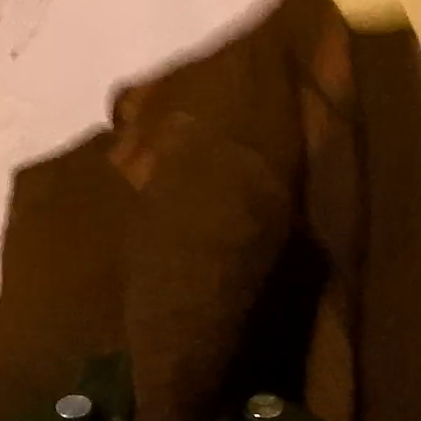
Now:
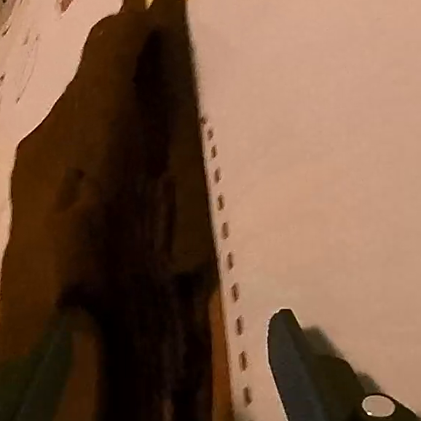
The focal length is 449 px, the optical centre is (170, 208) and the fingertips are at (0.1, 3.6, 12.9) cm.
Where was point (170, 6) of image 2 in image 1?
[387, 30]
